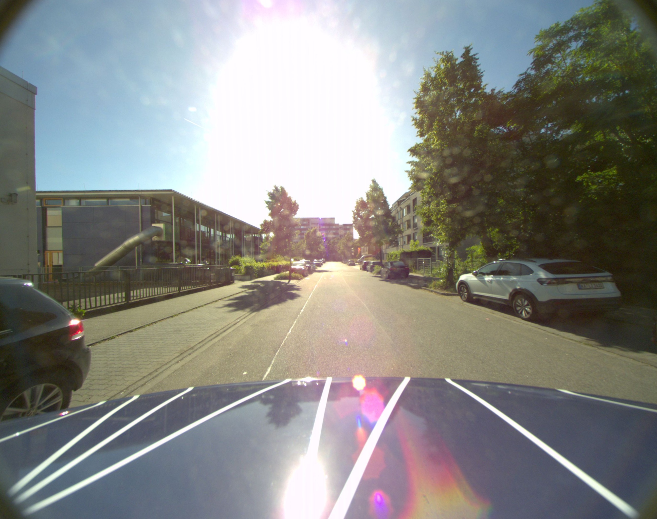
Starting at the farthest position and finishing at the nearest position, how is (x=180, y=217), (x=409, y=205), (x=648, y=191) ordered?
(x=409, y=205) → (x=180, y=217) → (x=648, y=191)

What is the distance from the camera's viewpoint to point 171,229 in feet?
63.0

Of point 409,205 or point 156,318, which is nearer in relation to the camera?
point 156,318

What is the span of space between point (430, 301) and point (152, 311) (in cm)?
993

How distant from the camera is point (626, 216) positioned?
6.62 metres

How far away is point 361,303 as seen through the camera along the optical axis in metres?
8.83

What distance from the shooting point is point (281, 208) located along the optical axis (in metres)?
19.2

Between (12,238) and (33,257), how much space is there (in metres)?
0.88

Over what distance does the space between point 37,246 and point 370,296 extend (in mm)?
13539

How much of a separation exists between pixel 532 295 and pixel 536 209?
7120 millimetres

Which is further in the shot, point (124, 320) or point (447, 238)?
point (447, 238)

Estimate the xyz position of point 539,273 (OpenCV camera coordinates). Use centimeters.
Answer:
(505, 26, 557)

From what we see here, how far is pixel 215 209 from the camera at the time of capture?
25.2 metres

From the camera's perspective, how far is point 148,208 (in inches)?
721

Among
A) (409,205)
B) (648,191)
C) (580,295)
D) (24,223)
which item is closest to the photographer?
(580,295)

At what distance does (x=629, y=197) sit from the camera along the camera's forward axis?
22.7 feet

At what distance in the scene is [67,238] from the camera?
18.4 meters

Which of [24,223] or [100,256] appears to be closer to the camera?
[24,223]

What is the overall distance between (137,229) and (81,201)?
5.15 meters

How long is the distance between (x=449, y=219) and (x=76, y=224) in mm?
26597

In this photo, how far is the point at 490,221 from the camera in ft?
29.5

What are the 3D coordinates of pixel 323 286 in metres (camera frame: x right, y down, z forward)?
(-0.41, 1.54, 14.35)

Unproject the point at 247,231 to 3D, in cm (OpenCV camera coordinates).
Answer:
(-1481, -548, 4126)
